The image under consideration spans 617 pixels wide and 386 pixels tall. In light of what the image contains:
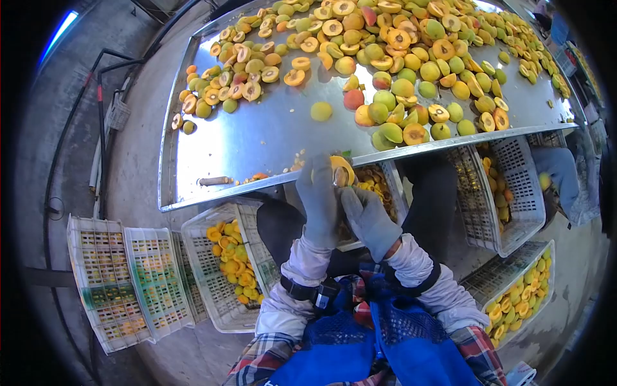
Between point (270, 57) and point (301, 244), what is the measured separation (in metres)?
0.597

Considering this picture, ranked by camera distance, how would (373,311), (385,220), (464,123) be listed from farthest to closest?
1. (464,123)
2. (385,220)
3. (373,311)

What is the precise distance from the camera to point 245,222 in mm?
705

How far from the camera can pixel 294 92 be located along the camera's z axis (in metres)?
0.544

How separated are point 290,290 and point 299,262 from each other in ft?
0.202

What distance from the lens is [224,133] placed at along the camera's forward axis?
1.945 ft

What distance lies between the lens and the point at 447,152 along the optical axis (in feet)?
2.312

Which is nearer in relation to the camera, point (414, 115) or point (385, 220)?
point (385, 220)

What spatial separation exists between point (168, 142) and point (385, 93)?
2.691ft

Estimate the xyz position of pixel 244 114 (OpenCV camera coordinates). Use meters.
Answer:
(-0.231, -0.245, 0.580)

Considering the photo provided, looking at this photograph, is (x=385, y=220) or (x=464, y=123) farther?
(x=464, y=123)

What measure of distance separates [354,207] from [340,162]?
0.225 ft

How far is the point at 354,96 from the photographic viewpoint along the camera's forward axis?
475 millimetres

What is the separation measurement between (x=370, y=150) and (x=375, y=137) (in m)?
0.036

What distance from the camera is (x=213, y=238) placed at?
0.862 metres

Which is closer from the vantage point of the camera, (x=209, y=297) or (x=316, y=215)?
(x=316, y=215)

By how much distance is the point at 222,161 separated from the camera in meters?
0.577

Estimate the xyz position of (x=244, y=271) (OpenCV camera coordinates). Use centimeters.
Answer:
(-33.7, 39.3, 84.6)

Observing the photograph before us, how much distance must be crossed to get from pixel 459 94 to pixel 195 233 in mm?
1182

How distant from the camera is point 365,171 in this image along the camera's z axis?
73.0 centimetres

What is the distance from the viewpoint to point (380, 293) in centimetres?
37.7

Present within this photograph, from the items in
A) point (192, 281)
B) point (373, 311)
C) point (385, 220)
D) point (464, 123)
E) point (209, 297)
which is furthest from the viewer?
point (192, 281)

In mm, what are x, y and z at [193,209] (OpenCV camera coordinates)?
(-746, 121, 1036)
